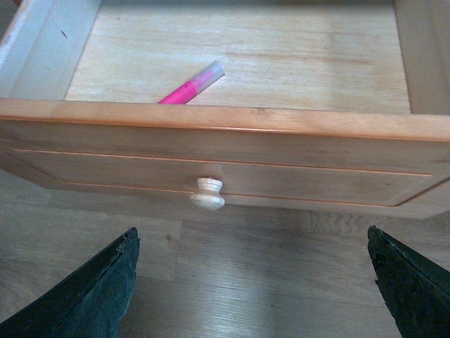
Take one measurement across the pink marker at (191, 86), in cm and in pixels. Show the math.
Physical size: about 1.6 cm
Edge pixels: (187, 81), (197, 94)
Size in the image = sqrt((197 - 187)^2 + (94 - 81)^2) = 16 px
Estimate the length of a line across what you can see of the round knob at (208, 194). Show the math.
Physical size: about 2.1 cm
Edge pixels: (205, 208), (213, 179)
Size in the image = sqrt((213 - 205)^2 + (208 - 179)^2) = 30 px
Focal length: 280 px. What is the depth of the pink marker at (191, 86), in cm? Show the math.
Distance = focal length * physical size / size in the image = 280 * 1.6 / 16 = 28.0 cm
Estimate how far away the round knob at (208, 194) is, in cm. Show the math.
Distance = focal length * physical size / size in the image = 280 * 2.1 / 30 = 19.6 cm
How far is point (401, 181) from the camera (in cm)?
16.9
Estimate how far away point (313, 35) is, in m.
0.29
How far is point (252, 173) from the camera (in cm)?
18.3
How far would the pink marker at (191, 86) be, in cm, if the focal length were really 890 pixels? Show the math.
Distance = focal length * physical size / size in the image = 890 * 1.6 / 16 = 89.0 cm
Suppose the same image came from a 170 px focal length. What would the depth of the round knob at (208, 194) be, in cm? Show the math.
Distance = focal length * physical size / size in the image = 170 * 2.1 / 30 = 11.9 cm
